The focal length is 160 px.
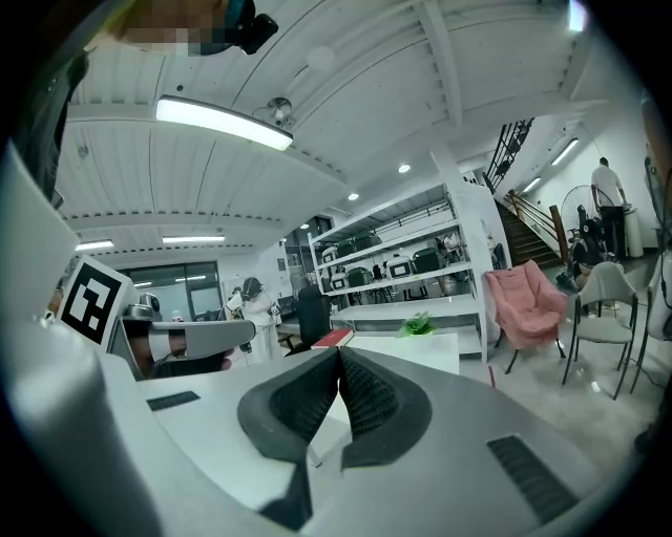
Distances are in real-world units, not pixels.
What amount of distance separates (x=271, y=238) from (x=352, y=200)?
462.6 cm

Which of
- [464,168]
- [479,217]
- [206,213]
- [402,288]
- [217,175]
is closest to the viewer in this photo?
[479,217]

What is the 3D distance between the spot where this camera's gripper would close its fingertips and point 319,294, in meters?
1.920

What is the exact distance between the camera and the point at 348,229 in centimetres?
220.7

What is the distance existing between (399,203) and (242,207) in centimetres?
274.3

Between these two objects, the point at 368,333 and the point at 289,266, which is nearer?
the point at 368,333

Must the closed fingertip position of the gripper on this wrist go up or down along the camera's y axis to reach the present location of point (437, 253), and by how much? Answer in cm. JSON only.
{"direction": "up", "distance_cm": 22.8}

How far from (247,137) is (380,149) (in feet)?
6.207

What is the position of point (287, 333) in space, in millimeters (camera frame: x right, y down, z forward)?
(-1350, 1659, 3888)

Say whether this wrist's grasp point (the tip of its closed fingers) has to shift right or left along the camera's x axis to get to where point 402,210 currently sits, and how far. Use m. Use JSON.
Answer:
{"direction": "right", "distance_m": 0.843}

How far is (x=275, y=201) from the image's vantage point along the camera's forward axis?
2.822 m

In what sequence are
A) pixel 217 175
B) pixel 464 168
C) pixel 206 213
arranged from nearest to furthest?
1. pixel 217 175
2. pixel 206 213
3. pixel 464 168

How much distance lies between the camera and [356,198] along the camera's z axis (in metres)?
7.084

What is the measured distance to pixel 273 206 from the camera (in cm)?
293.5

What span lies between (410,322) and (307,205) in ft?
10.270

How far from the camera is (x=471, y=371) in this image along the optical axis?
1.121 meters

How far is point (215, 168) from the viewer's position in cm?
156.0

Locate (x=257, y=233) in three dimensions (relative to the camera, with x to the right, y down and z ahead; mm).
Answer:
(-2148, -976, 3885)

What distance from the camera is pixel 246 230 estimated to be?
11.538 feet

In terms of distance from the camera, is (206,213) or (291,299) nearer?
(206,213)

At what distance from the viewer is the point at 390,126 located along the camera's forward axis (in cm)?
161.5

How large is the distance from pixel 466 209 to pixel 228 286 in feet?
17.146

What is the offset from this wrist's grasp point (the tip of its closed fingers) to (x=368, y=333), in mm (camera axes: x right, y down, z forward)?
(514, 1036, 2491)

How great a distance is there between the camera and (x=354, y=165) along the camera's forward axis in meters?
2.325

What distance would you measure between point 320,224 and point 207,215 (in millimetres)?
5712

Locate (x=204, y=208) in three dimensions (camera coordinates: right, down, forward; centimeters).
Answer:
(-239.1, -110.3, 221.3)
